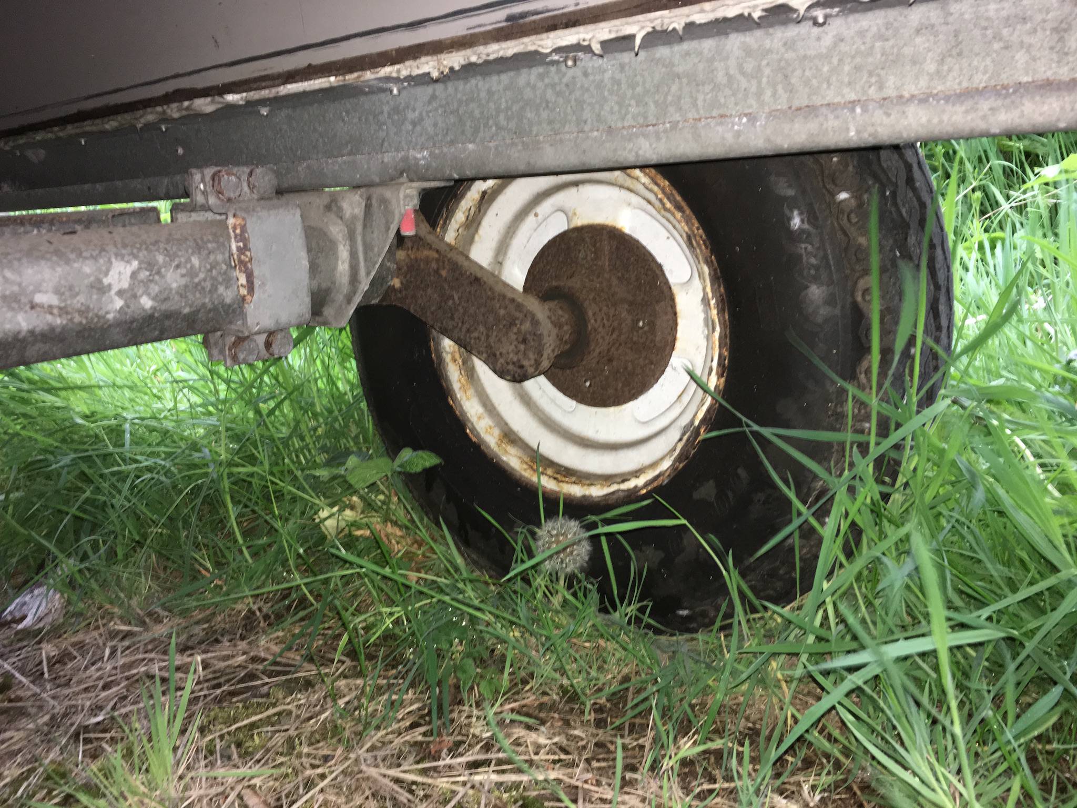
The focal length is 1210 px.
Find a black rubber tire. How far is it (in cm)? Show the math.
Pixel: (766, 383)
Edges: (456, 533), (938, 219)
Size in the image = sqrt((938 - 456)**2 + (533 - 219)**2) = 575 px
Real size ~ 45.1 cm
Distance from the camera = focal length * real size / size in the image = 1210 * 45.1 / 575 = 94.9 cm
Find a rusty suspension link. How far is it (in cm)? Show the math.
Pixel: (478, 307)
Edges: (396, 258), (560, 354)
Size in the image = sqrt((560 - 396)**2 + (354 - 258)**2) = 190 px
Real size ~ 15.9 cm
Distance from the camera = focal length * real size / size in the image = 1210 * 15.9 / 190 = 101.3 cm
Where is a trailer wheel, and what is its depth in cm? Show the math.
Pixel: (632, 366)
Edges: (413, 478), (938, 220)
Size in the image = sqrt((938 - 413)**2 + (478 - 220)**2) = 585 px
Real size ~ 49.2 cm
Distance from the camera = focal length * real size / size in the image = 1210 * 49.2 / 585 = 101.8 cm
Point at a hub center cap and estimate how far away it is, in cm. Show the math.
Pixel: (608, 312)
Edges: (586, 226), (629, 401)
Size in the image = sqrt((629 - 586)**2 + (401 - 226)**2) = 180 px
Real size ~ 15.8 cm
Distance from the camera = focal length * real size / size in the image = 1210 * 15.8 / 180 = 106.2 cm
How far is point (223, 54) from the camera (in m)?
0.842
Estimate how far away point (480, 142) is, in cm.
79.7
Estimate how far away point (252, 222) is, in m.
0.814
